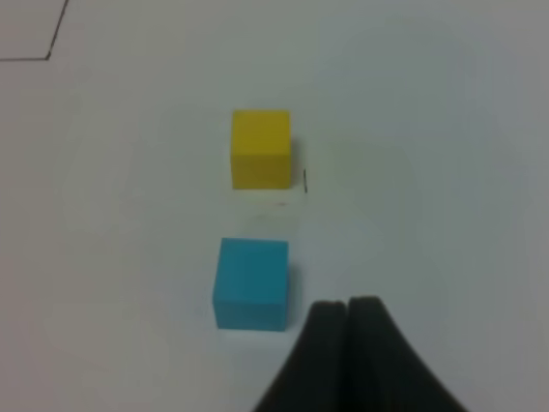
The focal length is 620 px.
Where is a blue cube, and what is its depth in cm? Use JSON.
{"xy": [253, 282], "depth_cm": 35.1}
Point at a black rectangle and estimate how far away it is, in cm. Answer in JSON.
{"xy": [59, 22], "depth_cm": 53.7}
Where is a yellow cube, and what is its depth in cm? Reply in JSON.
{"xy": [261, 147], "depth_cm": 41.1}
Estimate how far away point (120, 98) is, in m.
0.48
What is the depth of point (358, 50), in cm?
53.4
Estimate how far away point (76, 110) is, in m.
0.47
